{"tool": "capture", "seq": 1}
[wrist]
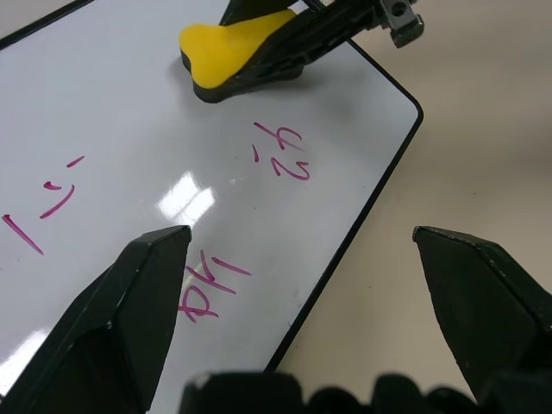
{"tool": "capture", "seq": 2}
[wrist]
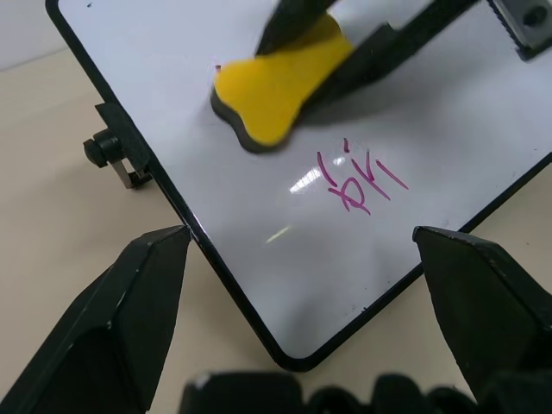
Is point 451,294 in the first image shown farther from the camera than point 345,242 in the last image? No
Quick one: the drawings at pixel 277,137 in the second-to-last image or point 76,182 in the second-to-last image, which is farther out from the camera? drawings at pixel 277,137 in the second-to-last image
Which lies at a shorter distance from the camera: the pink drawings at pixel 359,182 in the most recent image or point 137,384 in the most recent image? point 137,384 in the most recent image
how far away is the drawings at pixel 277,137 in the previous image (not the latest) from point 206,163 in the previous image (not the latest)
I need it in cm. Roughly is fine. 5
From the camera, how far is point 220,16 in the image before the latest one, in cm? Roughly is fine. 21
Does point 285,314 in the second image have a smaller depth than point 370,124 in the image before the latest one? Yes
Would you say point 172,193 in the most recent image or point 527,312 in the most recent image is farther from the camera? point 172,193 in the most recent image
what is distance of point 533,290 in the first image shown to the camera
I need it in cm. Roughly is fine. 6
